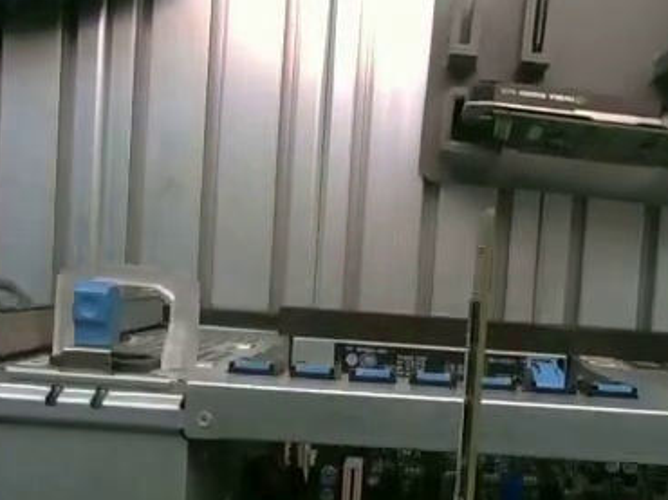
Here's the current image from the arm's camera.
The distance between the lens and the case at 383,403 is 0.213 metres.
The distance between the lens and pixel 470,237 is 0.377 metres.
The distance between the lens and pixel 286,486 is 0.303 metres.
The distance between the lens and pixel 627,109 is 0.295 metres.
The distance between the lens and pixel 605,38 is 0.365 metres.
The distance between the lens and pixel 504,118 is 0.309 metres.
